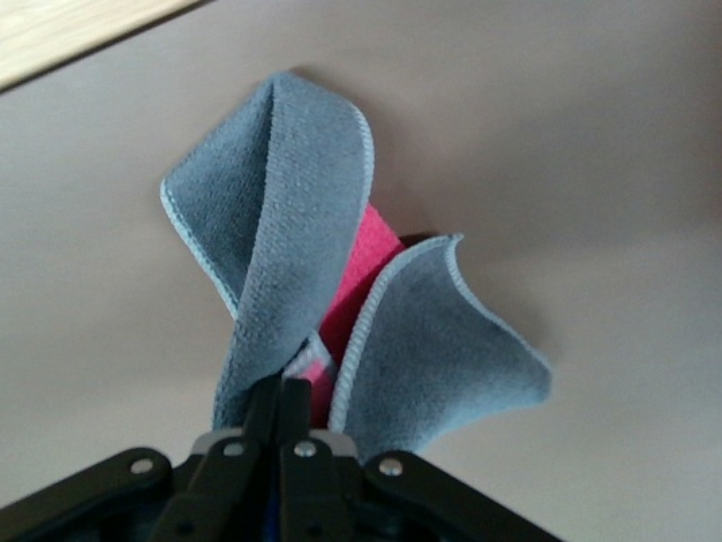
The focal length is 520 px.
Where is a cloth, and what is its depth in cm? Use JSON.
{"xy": [267, 201], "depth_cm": 17.6}
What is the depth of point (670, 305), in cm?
26.2
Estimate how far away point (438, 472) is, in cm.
10.9
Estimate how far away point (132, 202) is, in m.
0.237
